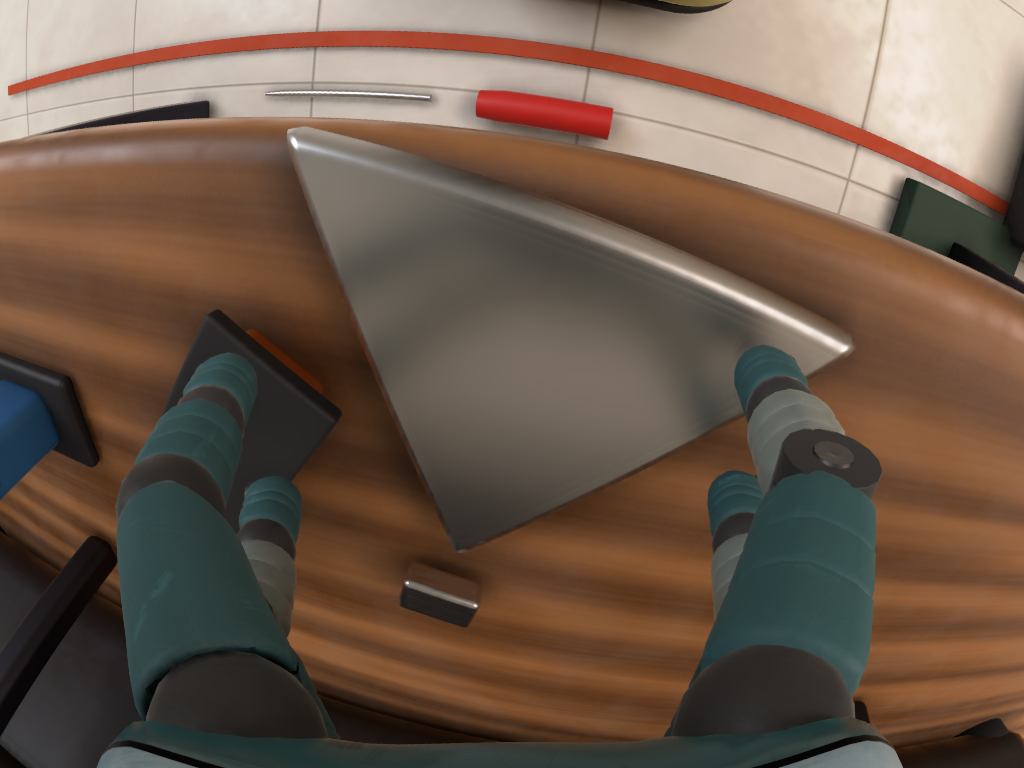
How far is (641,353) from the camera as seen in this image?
0.456 ft

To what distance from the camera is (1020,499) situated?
15.9 cm

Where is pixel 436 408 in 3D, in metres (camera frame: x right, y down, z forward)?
(-0.023, 0.007, 0.159)

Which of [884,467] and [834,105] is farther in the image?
[834,105]

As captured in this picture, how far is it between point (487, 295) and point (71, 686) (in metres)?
0.42

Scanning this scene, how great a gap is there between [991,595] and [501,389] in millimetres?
308

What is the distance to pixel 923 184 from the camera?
2.256ft

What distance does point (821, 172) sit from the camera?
0.77 meters

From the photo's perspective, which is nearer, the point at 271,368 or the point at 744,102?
the point at 271,368

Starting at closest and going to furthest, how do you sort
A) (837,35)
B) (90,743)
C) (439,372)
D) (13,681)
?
1. (439,372)
2. (13,681)
3. (90,743)
4. (837,35)

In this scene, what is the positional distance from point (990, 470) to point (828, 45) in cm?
85.5

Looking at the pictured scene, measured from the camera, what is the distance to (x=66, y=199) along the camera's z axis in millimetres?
153

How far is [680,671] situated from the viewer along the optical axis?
9.77 inches

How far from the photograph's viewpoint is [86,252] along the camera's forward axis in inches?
6.51

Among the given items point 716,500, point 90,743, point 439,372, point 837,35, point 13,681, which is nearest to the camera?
point 716,500

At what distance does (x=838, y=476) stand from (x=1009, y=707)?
1.936ft

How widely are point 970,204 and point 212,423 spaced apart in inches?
47.68

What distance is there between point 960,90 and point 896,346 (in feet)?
3.32

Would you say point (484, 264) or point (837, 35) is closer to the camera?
point (484, 264)

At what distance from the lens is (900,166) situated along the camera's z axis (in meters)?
0.72

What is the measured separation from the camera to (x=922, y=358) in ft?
0.46

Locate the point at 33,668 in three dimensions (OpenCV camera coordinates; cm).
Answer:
(-30.2, 18.0, 19.5)

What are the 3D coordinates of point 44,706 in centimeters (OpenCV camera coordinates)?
(-34.7, 23.9, 22.2)
